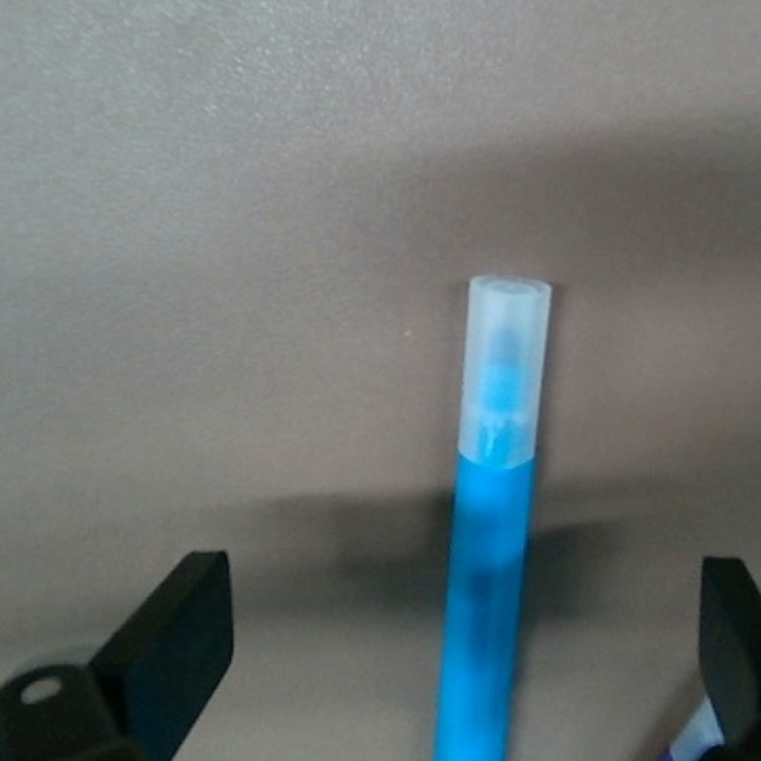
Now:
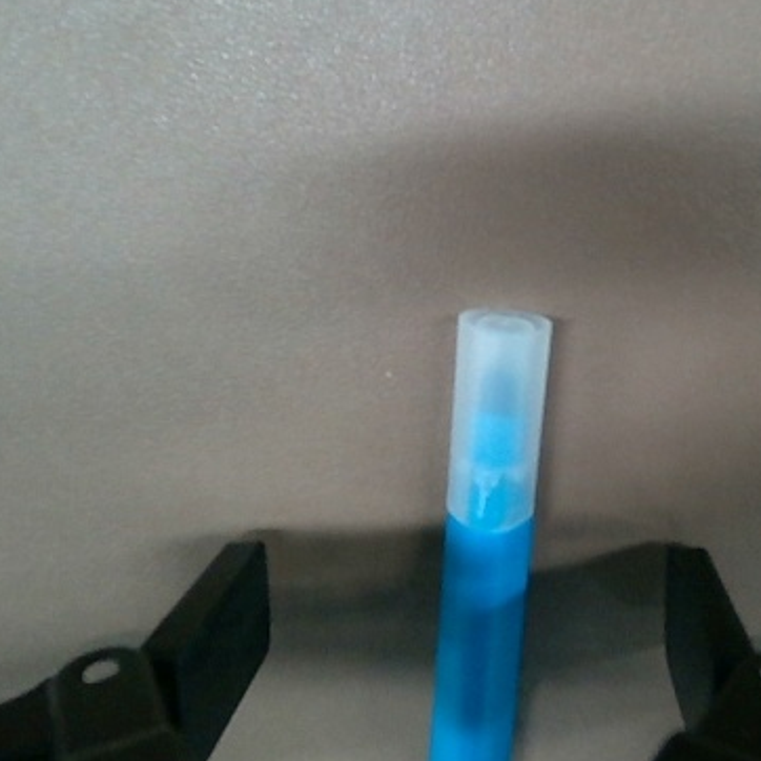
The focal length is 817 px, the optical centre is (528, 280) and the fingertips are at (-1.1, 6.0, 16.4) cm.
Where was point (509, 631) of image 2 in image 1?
[511, 587]
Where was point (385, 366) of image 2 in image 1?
[404, 327]
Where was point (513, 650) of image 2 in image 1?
[515, 607]
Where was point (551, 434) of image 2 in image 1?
[551, 388]
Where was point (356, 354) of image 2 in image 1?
[378, 315]
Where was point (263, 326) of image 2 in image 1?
[297, 291]
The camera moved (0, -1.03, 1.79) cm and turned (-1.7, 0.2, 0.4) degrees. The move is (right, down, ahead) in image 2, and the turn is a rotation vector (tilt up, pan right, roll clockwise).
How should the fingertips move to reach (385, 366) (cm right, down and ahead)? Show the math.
Same point in image 1: (404, 327)
Lens distortion: small
Without the rotation = (404, 327) rotated by (1.7, -0.2, -0.4) degrees = (401, 304)
Disparity in y = 304 - 366 = -62 px
Pixels from centre = 304 - 280 = 24 px
Depth = (focal length * move down - pixels from centre * move ahead) / disparity = (817 * (-1.03) - 24 * 1.79) / (-62) = (-841.51 - 42.96) / (-62) = -884.47 / (-62) = 14.3 cm
Right of the camera = (x - centre x) * depth / focal length = (385 - 528) * 14.3 / 817 = -2.5 cm
Down from the camera = (y - centre y) * depth / focal length = (366 - 280) * 14.3 / 817 = 1.5 cm
From the fingertips = (right, down, depth) - fingertips = (-2.5, 1.5, 14.3) - (-1.1, 6.0, 16.4) = (-1.4, -4.5, -2.1) cm
Between the fingers? no
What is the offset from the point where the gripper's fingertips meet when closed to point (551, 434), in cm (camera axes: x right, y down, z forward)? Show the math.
Same point in image 1: (551, 388)
Lens distortion: small
Without the rotation = (551, 388) rotated by (1.7, -0.2, -0.4) degrees = (549, 363)
Disparity in y = 363 - 434 = -71 px
Pixels from centre = 363 - 280 = 83 px
Depth = (focal length * move down - pixels from centre * move ahead) / disparity = (817 * (-1.03) - 83 * 1.79) / (-71) = (-841.51 - 148.57) / (-71) = -990.08 / (-71) = 13.9 cm
Right of the camera = (x - centre x) * depth / focal length = (551 - 528) * 13.9 / 817 = 0.4 cm
Down from the camera = (y - centre y) * depth / focal length = (434 - 280) * 13.9 / 817 = 2.6 cm
From the fingertips = (right, down, depth) - fingertips = (0.4, 2.6, 13.9) - (-1.1, 6.0, 16.4) = (1.5, -3.4, -2.5) cm
Between the fingers? no
